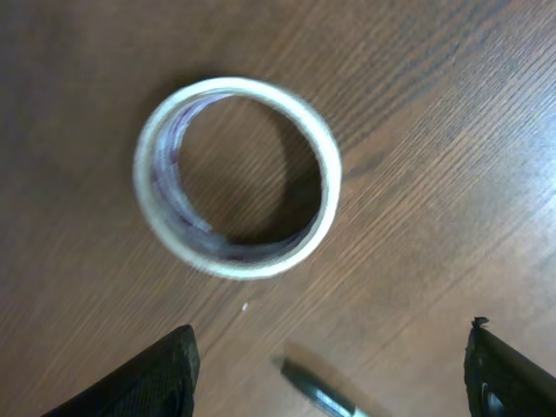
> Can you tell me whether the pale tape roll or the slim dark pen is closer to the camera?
The pale tape roll.
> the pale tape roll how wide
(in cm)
9.2 cm.
